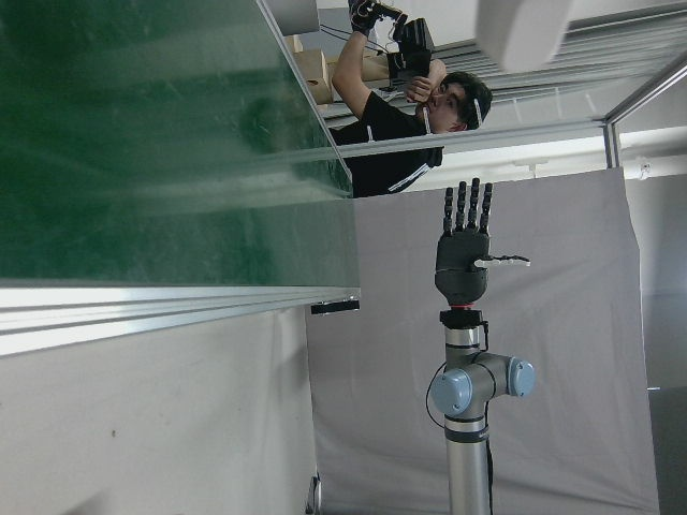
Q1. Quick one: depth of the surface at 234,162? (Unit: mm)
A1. 336 mm

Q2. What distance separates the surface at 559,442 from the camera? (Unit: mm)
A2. 1332 mm

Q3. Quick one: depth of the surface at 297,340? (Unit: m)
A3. 1.324 m

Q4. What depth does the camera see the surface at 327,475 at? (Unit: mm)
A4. 1404 mm

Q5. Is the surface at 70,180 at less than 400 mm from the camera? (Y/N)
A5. Y

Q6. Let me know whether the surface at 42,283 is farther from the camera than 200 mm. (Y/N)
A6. N

